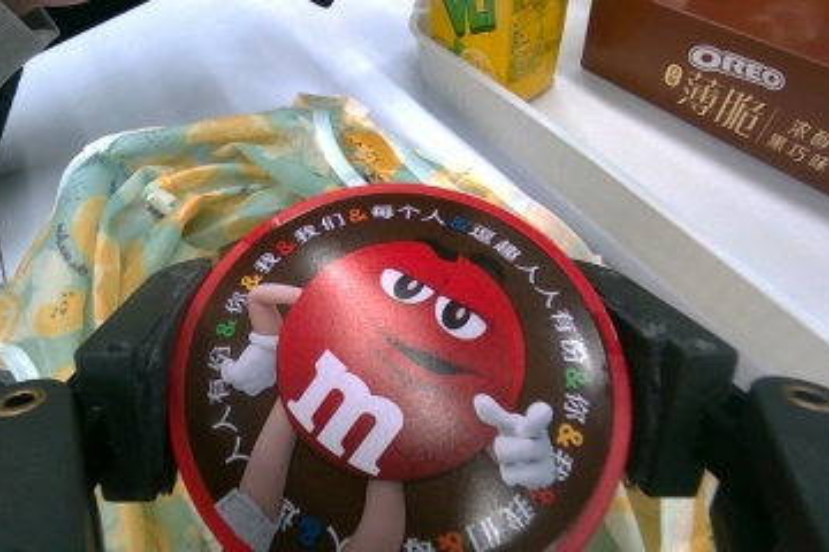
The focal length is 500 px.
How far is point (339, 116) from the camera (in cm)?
26.0
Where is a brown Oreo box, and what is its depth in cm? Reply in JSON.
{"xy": [733, 63], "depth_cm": 21.8}
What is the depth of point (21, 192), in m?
0.346
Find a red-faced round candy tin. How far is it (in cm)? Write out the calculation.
Pixel: (399, 385)
Opposite edges: (173, 370), (622, 365)
Span in pixels = √((622 − 173)² + (370 − 365)²) = 449 px
Physical span ≈ 6.7 cm
Distance from the camera = focal length × physical span ÷ span in pixels = 500 × 6.7 ÷ 449 = 7.5 cm
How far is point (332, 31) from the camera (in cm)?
37.2
